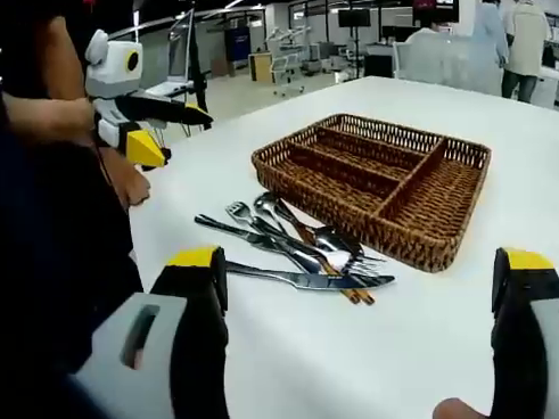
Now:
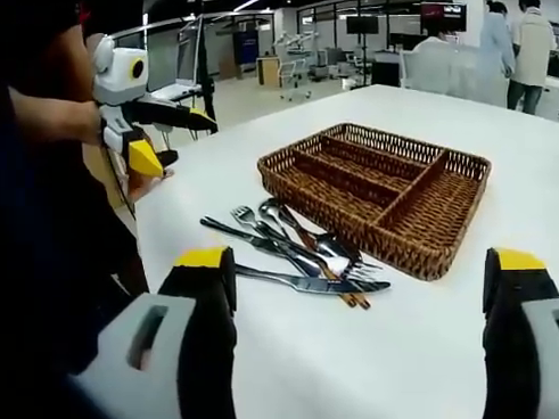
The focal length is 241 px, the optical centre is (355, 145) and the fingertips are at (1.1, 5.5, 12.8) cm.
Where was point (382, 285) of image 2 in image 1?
[385, 279]
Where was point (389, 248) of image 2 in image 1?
[392, 240]
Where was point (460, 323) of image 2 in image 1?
[466, 316]
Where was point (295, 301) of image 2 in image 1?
[295, 298]
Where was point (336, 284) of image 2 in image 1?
[337, 279]
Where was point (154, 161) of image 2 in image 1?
[154, 149]
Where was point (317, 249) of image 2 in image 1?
[315, 244]
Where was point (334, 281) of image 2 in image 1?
[335, 277]
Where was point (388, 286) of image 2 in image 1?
[392, 279]
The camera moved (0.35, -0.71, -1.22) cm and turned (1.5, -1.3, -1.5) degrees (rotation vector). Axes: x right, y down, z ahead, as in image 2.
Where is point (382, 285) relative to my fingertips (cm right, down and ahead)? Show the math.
Same point in image 1: (385, 279)
Lens distortion: too large to triangulate
Depth by eye ≈ 23.9 cm
Right of the camera ≈ 3.0 cm
Down from the camera ≈ 15.9 cm
Offset = (right, down, depth) − fingertips = (3.0, 15.9, 23.9) − (1.1, 5.5, 12.8) = (1.9, 10.4, 11.1) cm
Between the fingers? no
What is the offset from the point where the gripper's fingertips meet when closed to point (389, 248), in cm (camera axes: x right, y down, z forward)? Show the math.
Same point in image 1: (392, 240)
Lens distortion: small
With the camera's turn undone = (392, 240) rotated by (-1.5, 1.3, 1.5) degrees = (395, 249)
Parallax in x = 395 − 389 = 6 px, too small to triangulate
Depth by eye ≈ 26.1 cm
Right of the camera ≈ 4.0 cm
Down from the camera ≈ 12.1 cm
Offset = (right, down, depth) − fingertips = (4.0, 12.1, 26.1) − (1.1, 5.5, 12.8) = (2.9, 6.6, 13.3) cm
Between the fingers? no
